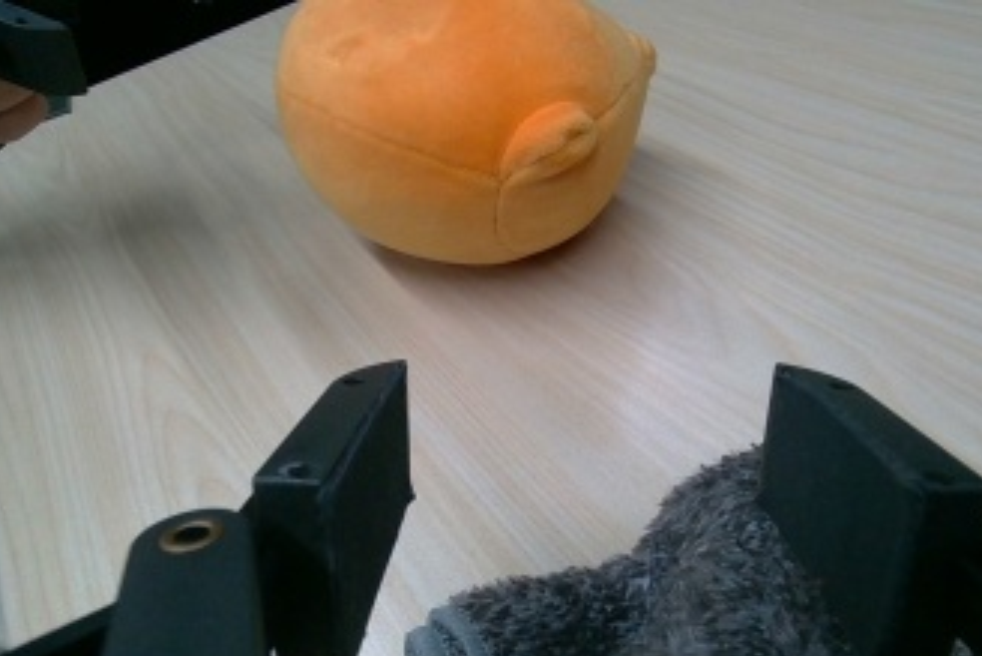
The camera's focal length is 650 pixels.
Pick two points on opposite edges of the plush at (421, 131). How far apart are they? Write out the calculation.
True span ~ 12.7 cm
Endpoints: (285, 131), (636, 131)
Apparent span = 636 - 285 = 351 px
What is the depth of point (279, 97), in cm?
23.7
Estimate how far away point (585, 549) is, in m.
0.186
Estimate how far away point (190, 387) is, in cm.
25.8
